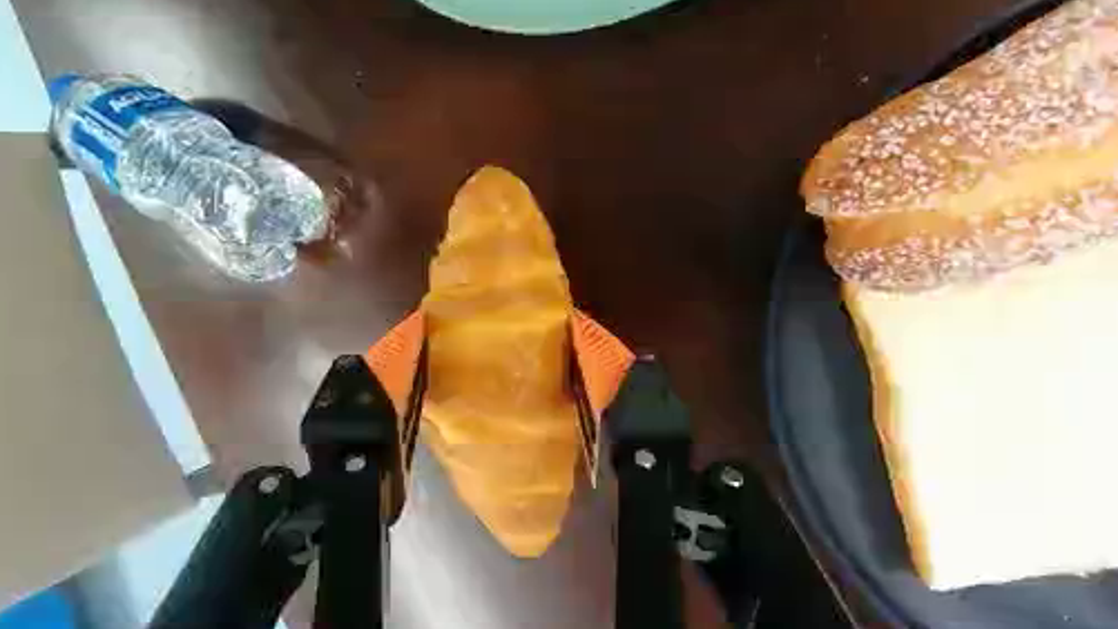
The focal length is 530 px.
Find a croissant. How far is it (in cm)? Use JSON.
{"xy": [498, 409], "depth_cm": 16.7}
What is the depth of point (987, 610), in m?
0.181
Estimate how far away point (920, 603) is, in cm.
18.7
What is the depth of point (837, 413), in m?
0.196
